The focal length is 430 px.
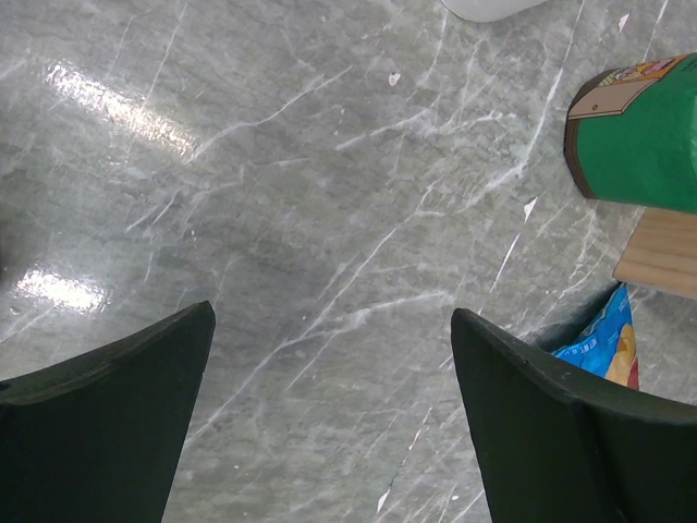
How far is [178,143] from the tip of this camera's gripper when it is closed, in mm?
178

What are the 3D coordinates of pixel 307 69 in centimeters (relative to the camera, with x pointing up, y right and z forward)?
(13.2, -2.7, 28.6)

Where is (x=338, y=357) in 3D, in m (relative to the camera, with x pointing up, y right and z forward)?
(-0.075, -0.007, 0.341)

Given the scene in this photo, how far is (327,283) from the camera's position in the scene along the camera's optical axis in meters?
0.324

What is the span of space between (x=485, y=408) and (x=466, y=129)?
283mm

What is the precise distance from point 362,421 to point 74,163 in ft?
0.927

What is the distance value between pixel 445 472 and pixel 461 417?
0.191 feet

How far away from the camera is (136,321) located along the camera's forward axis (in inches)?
10.83

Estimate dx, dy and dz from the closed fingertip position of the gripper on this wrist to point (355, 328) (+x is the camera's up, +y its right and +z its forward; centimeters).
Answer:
(-3.4, 1.3, 19.3)

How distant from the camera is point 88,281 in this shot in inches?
10.21

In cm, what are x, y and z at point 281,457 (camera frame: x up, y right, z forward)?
(-15.4, -5.2, 33.8)

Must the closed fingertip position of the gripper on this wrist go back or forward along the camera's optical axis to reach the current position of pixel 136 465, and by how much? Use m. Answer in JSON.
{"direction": "back", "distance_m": 0.052}

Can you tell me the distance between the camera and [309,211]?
1.008 ft

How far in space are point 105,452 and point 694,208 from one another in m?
0.410

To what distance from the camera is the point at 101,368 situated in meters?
0.087

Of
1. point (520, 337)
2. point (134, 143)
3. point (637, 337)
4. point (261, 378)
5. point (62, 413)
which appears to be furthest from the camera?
point (637, 337)

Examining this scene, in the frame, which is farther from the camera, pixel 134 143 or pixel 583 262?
pixel 583 262

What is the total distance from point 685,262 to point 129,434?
0.488 meters

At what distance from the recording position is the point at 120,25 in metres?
0.240

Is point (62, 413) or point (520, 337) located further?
point (520, 337)

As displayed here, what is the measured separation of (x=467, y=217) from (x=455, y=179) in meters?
0.035

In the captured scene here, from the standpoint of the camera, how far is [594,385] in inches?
3.19

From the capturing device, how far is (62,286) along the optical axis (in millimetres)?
254

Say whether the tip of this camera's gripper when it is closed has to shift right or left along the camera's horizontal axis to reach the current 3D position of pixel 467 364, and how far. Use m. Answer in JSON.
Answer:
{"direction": "right", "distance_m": 0.042}

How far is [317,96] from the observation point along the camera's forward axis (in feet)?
0.961

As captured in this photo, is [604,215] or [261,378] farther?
[604,215]

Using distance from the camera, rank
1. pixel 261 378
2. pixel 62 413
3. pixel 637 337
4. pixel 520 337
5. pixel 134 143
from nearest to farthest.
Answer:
pixel 62 413
pixel 134 143
pixel 261 378
pixel 520 337
pixel 637 337
